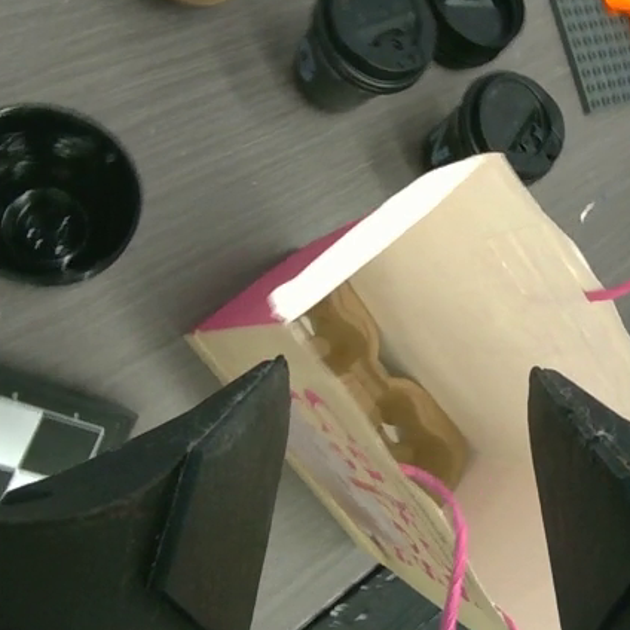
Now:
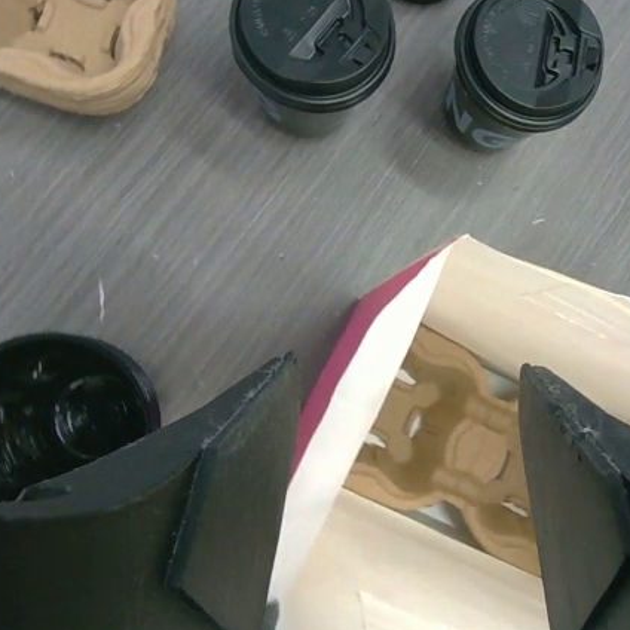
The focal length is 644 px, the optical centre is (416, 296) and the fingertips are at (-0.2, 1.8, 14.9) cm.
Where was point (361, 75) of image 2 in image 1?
[397, 74]
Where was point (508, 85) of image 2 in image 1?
[492, 138]
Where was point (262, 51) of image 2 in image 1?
[338, 17]
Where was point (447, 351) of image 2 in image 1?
[357, 311]
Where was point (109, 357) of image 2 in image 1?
[126, 163]
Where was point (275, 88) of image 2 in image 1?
[333, 49]
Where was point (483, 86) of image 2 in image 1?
[474, 130]
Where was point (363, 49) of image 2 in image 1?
[406, 57]
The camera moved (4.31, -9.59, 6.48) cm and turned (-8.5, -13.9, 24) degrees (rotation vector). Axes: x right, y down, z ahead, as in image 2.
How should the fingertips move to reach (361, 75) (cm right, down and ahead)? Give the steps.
In image 1: (397, 74)
Lens distortion: small
Corrected for the turn = (397, 74) rotated by (8.5, 13.9, -24) degrees = (438, -42)
Disparity in y = -42 − 75 = -117 px
Pixels from centre = -42 − 296 = -338 px
Depth = (focal length × move down − pixels from centre × move ahead) ÷ disparity = (644 × (-9.59) − (-338) × 6.48) ÷ (-117) = (-6175.96 − (-2190.24)) ÷ (-117) = -3985.72 ÷ (-117) = 34.1 cm
Right of the camera = (x − centre x) × depth ÷ focal length = (361 − 416) × 34.1 ÷ 644 = -2.9 cm
Down from the camera = (y − centre y) × depth ÷ focal length = (75 − 296) × 34.1 ÷ 644 = -11.7 cm
Offset = (right, down, depth) − fingertips = (-2.9, -11.7, 34.1) − (-0.2, 1.8, 14.9) = (-2.7, -13.5, 19.2) cm
Is that point where the fingertips would close? no
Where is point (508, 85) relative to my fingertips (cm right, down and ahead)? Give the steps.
In image 1: (492, 138)
Lens distortion: small
Corrected for the turn = (492, 138) rotated by (8.5, 13.9, -24) degrees = (561, -30)
Disparity in y = -30 − 85 = -115 px
Pixels from centre = -30 − 296 = -326 px
Depth = (focal length × move down − pixels from centre × move ahead) ÷ disparity = (644 × (-9.59) − (-326) × 6.48) ÷ (-115) = (-6175.96 − (-2112.48)) ÷ (-115) = -4063.48 ÷ (-115) = 35.3 cm
Right of the camera = (x − centre x) × depth ÷ focal length = (508 − 416) × 35.3 ÷ 644 = 5.0 cm
Down from the camera = (y − centre y) × depth ÷ focal length = (85 − 296) × 35.3 ÷ 644 = -11.6 cm
Offset = (right, down, depth) − fingertips = (5.0, -11.6, 35.3) − (-0.2, 1.8, 14.9) = (5.2, -13.4, 20.4) cm
Is that point where the fingertips would close? no
